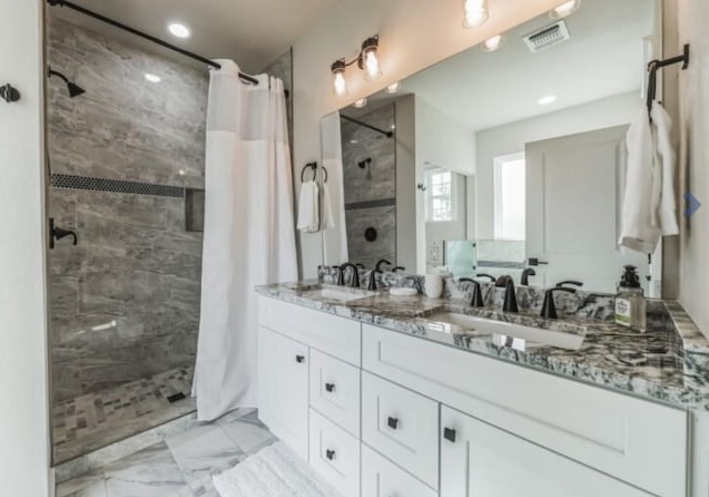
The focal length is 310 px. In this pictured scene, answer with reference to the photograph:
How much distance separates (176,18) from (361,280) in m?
2.17

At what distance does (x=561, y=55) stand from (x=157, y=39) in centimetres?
245

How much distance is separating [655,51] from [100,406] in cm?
350

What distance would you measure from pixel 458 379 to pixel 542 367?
25 centimetres

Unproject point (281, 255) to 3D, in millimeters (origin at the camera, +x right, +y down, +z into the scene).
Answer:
(-562, 55, 2393)

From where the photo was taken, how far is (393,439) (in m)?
1.14

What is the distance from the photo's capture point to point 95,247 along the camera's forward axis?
2402mm

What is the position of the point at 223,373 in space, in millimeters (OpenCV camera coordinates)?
(-909, 866, 2168)

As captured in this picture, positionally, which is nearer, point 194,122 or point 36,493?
point 36,493

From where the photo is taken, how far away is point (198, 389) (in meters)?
2.10

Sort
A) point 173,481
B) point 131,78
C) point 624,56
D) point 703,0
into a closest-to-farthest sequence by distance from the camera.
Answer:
point 703,0 → point 624,56 → point 173,481 → point 131,78

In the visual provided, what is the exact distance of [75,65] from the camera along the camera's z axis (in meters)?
2.29

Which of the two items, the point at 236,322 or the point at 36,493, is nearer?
the point at 36,493

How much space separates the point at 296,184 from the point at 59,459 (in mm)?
2105

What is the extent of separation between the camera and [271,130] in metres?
2.37

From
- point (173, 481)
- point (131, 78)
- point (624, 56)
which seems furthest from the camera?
point (131, 78)

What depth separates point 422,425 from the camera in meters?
1.04

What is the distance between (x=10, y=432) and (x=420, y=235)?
195 centimetres

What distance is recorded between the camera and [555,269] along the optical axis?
49.7 inches

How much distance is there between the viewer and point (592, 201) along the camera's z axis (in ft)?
3.81

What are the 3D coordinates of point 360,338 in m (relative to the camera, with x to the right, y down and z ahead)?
(0.02, 0.36, 1.28)

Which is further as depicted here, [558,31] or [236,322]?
[236,322]

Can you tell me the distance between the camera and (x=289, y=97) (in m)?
2.54
